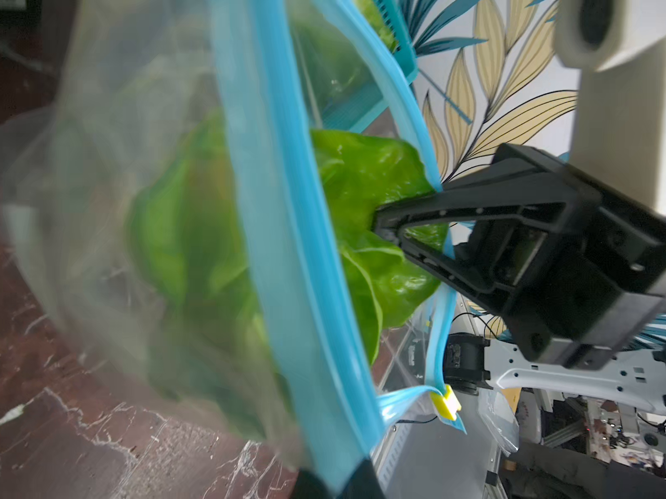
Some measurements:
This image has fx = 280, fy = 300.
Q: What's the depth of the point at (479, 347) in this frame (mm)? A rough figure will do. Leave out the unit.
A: 455
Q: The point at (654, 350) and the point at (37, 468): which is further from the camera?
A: point at (654, 350)
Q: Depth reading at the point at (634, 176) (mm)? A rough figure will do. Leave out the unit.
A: 108
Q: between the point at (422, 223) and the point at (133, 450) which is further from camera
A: point at (133, 450)
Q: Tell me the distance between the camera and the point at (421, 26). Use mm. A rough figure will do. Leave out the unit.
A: 568
